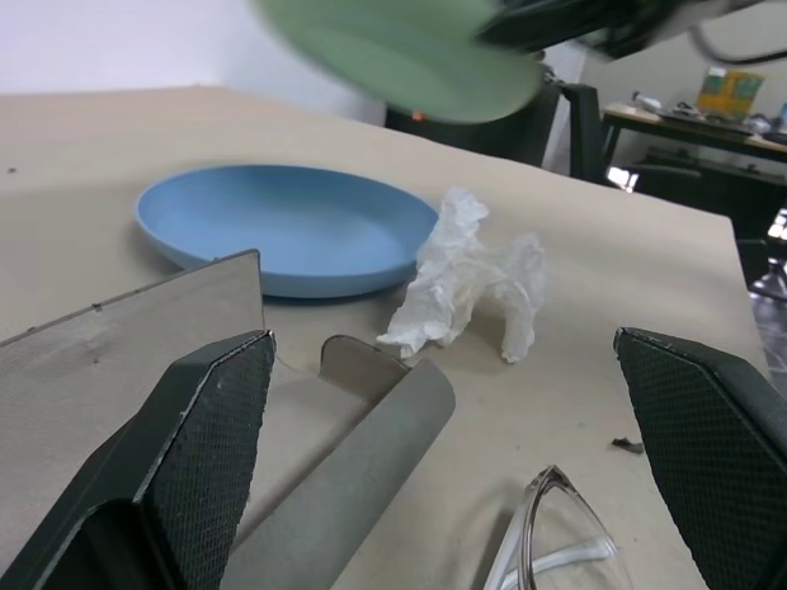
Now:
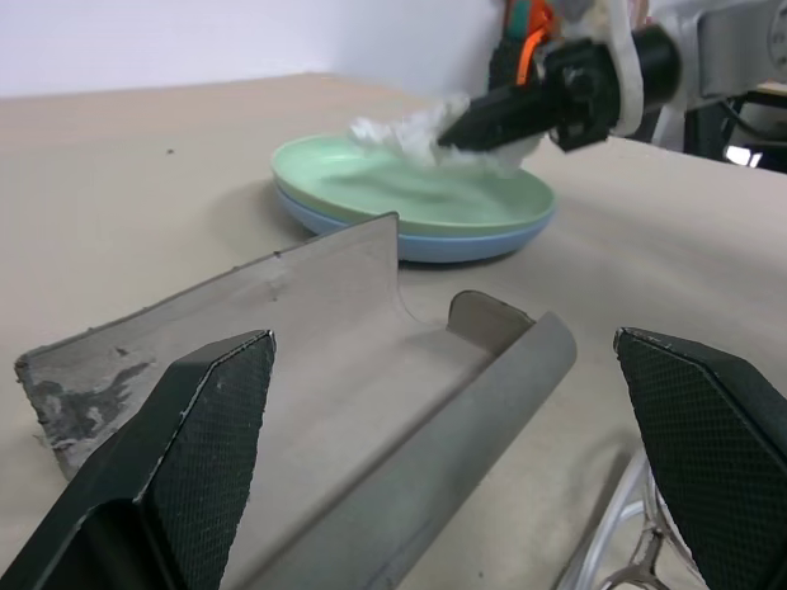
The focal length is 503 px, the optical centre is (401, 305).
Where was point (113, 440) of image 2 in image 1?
on the gripper
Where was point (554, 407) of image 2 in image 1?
[433, 461]
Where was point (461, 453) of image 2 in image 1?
[312, 546]
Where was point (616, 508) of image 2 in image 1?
[496, 577]
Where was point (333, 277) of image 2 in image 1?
[178, 327]
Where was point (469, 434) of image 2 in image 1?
[323, 520]
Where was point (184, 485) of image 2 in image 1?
on the gripper
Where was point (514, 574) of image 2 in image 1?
out of view
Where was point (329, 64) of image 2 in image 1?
[218, 77]
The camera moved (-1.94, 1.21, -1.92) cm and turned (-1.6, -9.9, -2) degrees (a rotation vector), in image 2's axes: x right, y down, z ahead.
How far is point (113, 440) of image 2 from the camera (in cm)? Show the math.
Match in image 1: it moves with the camera, so can't triangulate
Depth ≈ 6.4 cm
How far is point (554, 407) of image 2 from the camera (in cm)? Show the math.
Match in image 1: (433, 461)
Lens distortion: small
Corrected for the turn = (433, 461) rotated by (1.6, 9.9, 2) degrees = (516, 452)
Parallax in y = 452 − 407 = 45 px
Pixels from centre = 452 − 305 = 147 px
Depth = (focal length × move down − pixels from centre × move ahead) / parallax = (503 × 1.21 − 147 × (-1.92)) / 45 = (608.63 − (-282.24)) / 45 = 890.87 / 45 = 19.8 cm
